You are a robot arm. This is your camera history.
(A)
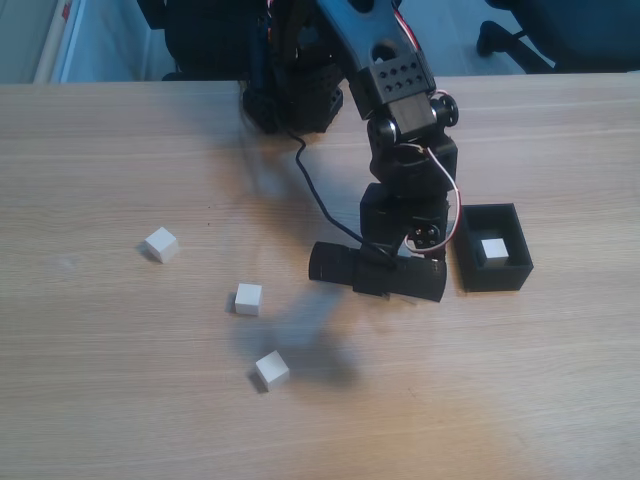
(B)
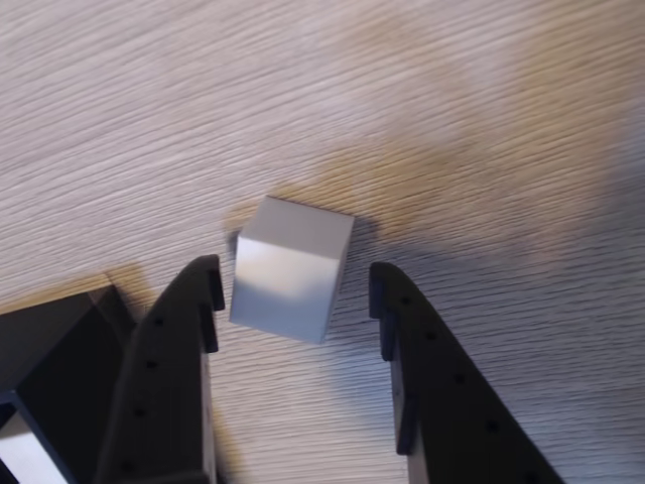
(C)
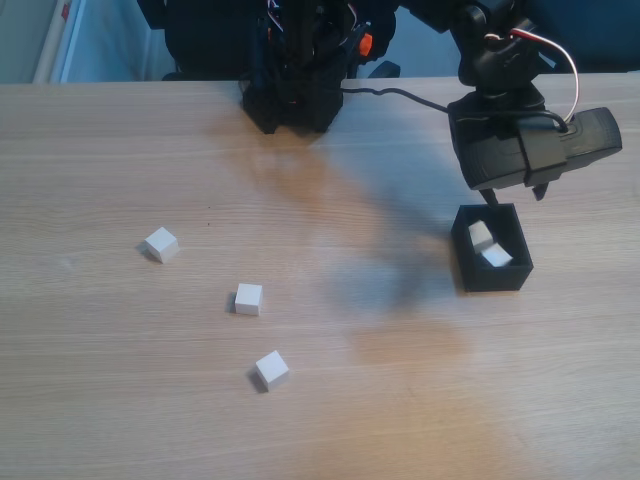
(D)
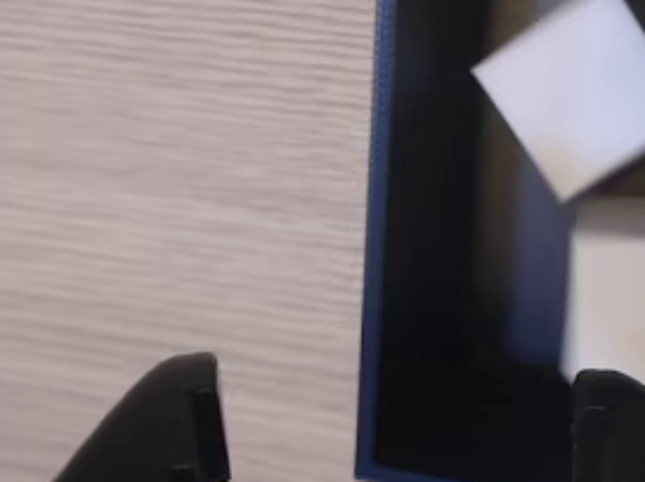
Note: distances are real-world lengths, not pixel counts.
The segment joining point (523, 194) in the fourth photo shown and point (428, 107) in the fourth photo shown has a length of 2.5 cm.
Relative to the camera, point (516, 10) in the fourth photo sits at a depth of 15.1 cm.
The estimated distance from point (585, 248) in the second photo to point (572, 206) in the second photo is 1.4 cm.
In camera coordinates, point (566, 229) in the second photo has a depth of 11.6 cm.
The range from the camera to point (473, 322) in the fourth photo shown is 16.6 cm.
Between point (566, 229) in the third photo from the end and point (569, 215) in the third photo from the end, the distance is 0.4 cm.
